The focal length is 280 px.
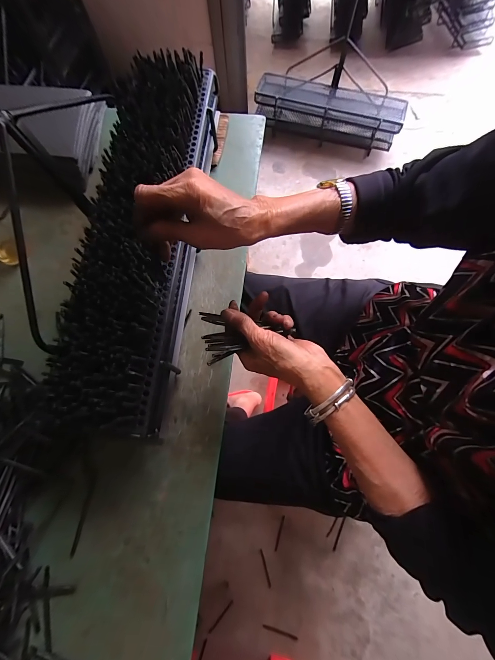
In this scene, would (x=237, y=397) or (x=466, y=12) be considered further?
(x=466, y=12)

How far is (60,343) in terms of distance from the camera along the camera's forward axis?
336mm

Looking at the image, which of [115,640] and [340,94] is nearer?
[115,640]

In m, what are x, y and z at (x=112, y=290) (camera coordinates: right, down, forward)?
(-0.168, -0.049, 0.347)

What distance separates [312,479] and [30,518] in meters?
0.405

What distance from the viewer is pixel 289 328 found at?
0.342 meters

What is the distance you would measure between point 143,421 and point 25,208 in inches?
18.81

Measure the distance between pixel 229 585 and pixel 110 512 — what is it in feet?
2.362

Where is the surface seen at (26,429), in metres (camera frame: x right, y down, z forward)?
(-0.316, 0.143, 0.398)

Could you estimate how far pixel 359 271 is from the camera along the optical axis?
113.2 cm

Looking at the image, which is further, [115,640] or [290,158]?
[290,158]

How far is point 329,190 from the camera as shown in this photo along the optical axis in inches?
12.91

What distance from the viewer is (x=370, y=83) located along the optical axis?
1.531 m

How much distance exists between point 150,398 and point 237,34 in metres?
1.572

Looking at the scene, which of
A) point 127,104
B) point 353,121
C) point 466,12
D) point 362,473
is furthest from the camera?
point 466,12

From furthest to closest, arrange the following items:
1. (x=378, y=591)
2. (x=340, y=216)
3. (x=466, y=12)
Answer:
1. (x=466, y=12)
2. (x=378, y=591)
3. (x=340, y=216)

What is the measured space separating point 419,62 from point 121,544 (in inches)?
93.71

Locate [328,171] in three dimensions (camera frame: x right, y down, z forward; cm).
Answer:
(38.3, -74.6, 131.3)

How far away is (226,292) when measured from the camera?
0.473 meters

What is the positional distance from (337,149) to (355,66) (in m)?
0.588

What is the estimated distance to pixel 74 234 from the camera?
0.524 m

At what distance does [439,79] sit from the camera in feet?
4.741

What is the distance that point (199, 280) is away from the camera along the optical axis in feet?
1.592
